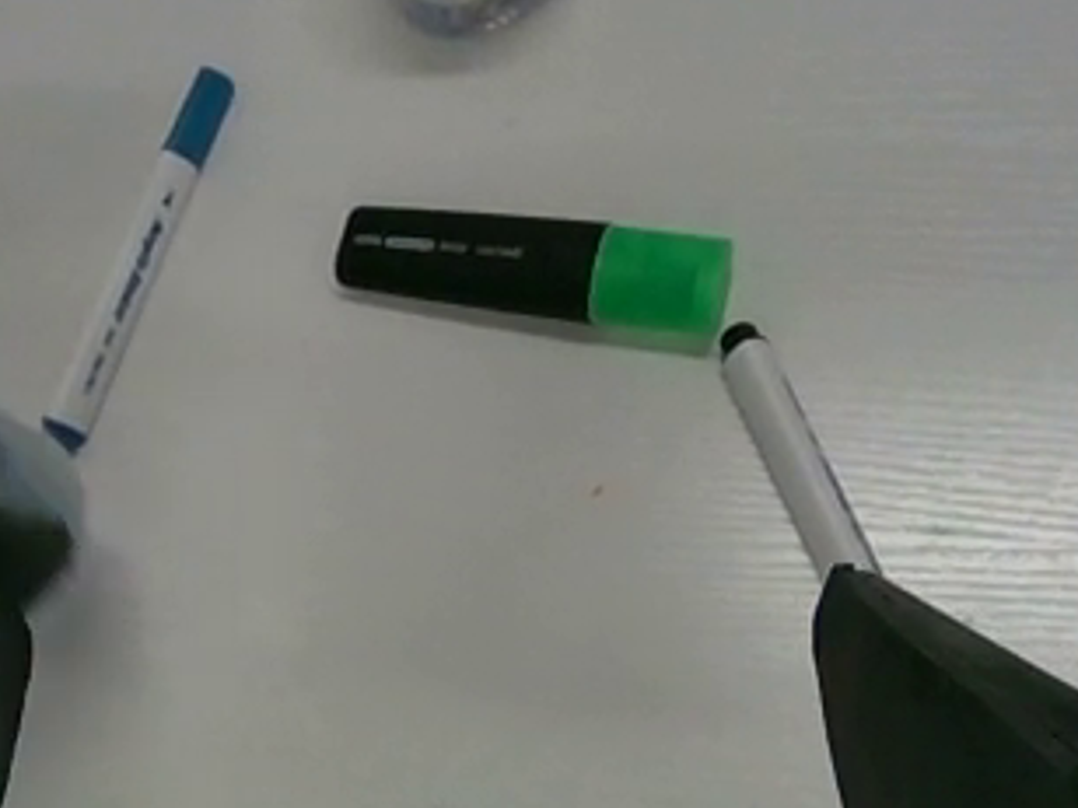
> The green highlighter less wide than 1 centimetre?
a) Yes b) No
b
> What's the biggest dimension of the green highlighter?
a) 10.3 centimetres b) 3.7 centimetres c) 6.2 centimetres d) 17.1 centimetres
a
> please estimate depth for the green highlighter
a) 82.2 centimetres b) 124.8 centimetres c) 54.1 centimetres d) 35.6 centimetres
d
